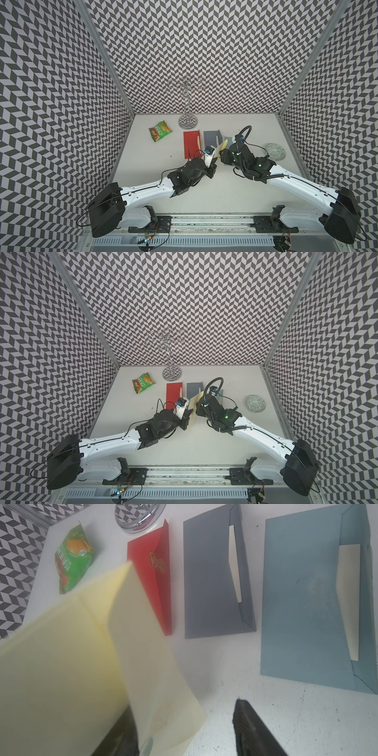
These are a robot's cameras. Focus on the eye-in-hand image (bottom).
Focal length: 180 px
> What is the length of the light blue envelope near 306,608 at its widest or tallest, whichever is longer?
About 22.1 cm.
